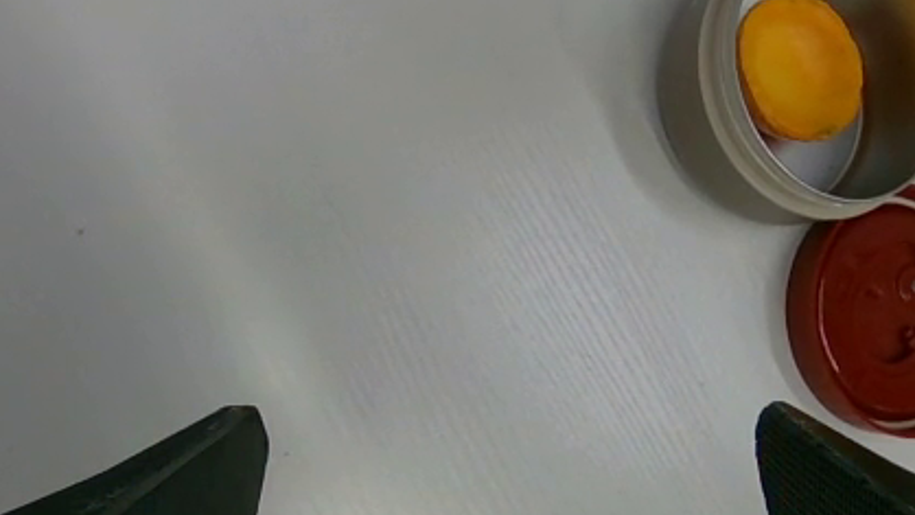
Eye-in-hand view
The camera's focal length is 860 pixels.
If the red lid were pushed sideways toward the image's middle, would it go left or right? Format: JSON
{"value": "left"}
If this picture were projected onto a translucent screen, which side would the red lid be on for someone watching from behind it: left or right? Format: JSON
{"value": "left"}
